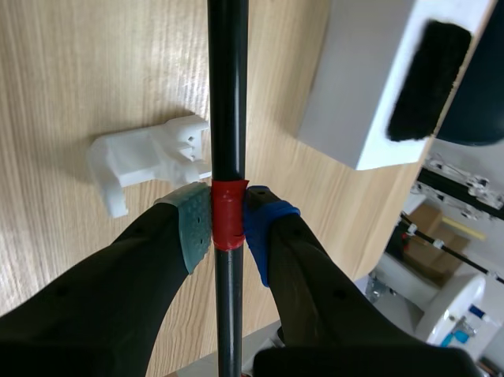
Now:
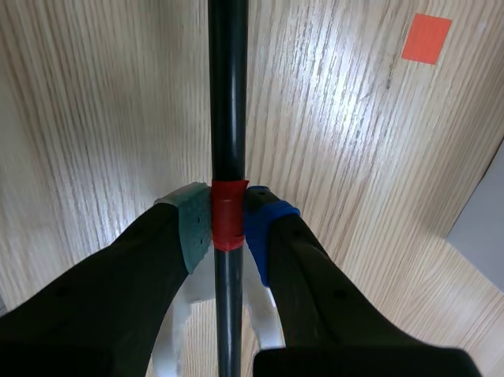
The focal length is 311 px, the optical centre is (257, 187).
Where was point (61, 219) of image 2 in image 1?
out of view
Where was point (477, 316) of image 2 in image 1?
[325, 207]
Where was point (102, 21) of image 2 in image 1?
out of view
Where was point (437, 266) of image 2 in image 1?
[294, 162]
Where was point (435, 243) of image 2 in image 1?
[291, 141]
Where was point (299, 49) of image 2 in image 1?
out of view
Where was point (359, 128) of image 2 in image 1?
hidden
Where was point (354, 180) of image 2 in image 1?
hidden
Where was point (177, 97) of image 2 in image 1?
[101, 0]
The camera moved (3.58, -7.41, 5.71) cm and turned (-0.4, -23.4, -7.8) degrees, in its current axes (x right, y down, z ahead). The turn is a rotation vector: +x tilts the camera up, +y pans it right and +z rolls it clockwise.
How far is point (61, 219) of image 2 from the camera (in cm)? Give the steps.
Same point in image 1: out of view, so can't triangulate
Depth by eye ≈ 15.0 cm
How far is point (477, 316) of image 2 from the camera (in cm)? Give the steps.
Same point in image 1: (325, 207)
Lens distortion: small
Corrected for the turn = (325, 207) rotated by (0.4, 23.4, 7.8) degrees = (476, 229)
Disparity in y = 229 - 316 = -87 px
Pixels from centre = 229 - 187 = 42 px
Depth = (focal length · move down - pixels from centre · move ahead) / disparity = (311 · (-7.41) - 42 · 5.71) / (-87) = (-2304.51 - 239.82) / (-87) = -2544.33 / (-87) = 29.2 cm
